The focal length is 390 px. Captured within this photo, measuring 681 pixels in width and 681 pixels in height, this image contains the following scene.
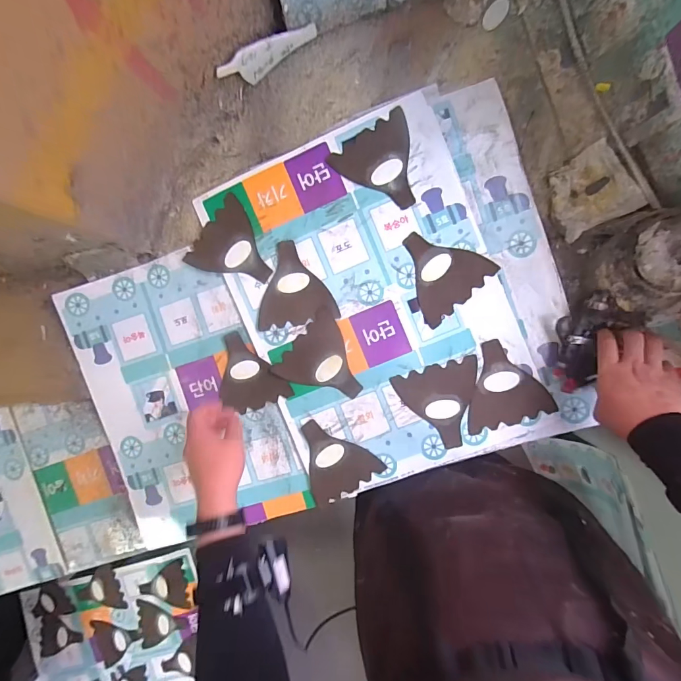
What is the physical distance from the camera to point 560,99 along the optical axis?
542 mm

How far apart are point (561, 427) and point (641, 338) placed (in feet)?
0.525

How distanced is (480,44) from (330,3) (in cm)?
21.8

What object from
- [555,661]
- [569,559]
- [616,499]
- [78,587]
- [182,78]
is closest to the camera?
[555,661]

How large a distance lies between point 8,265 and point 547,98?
2.839 feet

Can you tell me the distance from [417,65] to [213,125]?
1.015 feet

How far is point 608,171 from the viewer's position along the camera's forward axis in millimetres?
532

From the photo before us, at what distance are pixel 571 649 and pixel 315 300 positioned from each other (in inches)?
18.61

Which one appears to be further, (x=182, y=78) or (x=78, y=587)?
(x=78, y=587)

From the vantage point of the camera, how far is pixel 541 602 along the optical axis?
13.49 inches

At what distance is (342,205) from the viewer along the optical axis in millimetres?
582

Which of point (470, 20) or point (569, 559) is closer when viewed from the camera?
point (569, 559)

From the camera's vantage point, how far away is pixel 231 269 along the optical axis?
0.605m

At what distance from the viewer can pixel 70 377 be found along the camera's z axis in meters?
0.649

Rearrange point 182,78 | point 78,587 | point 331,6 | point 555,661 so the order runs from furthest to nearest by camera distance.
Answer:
point 78,587 > point 331,6 > point 182,78 > point 555,661

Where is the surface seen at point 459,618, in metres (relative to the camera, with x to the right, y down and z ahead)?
(0.107, 0.250, 0.354)

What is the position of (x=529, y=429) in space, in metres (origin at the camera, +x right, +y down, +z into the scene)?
(0.275, 0.130, 0.571)

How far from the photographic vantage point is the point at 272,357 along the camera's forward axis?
61.2 cm

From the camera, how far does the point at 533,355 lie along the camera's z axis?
566mm

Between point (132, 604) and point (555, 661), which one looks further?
point (132, 604)

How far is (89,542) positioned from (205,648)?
43.6 cm

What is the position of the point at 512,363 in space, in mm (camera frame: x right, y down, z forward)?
(247, 33, 566)

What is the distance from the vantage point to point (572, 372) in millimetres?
544
